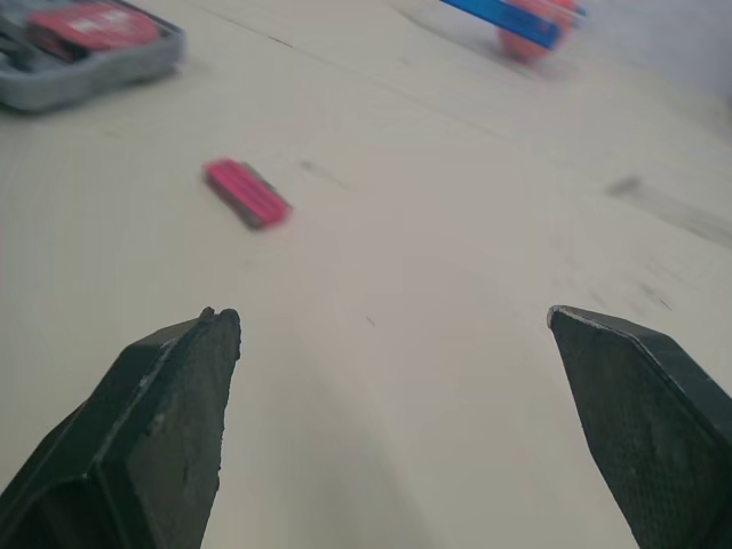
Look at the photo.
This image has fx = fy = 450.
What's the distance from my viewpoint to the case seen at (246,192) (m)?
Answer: 0.212 meters or so.
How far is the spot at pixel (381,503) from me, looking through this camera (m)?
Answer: I'd estimate 0.130 meters.
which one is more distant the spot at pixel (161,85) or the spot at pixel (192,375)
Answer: The spot at pixel (161,85) lies farther out.
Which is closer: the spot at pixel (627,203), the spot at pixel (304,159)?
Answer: Should be the spot at pixel (304,159).
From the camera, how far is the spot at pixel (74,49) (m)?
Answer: It's about 0.252 meters away.
